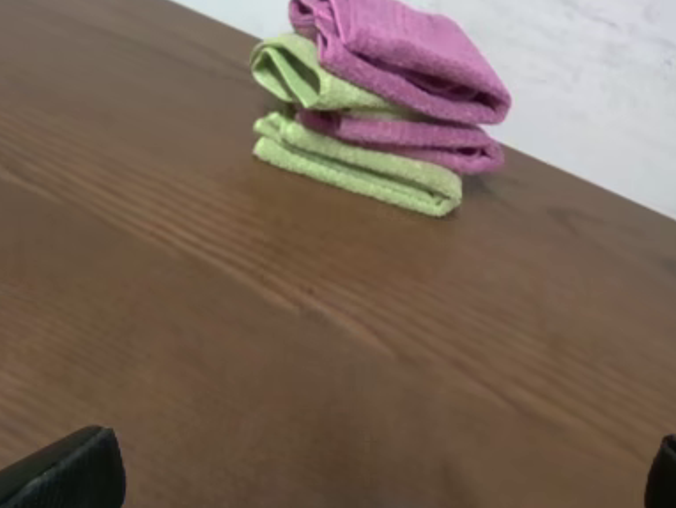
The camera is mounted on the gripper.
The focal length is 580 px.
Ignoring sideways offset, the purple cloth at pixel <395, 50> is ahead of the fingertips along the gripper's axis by 33.6 cm.
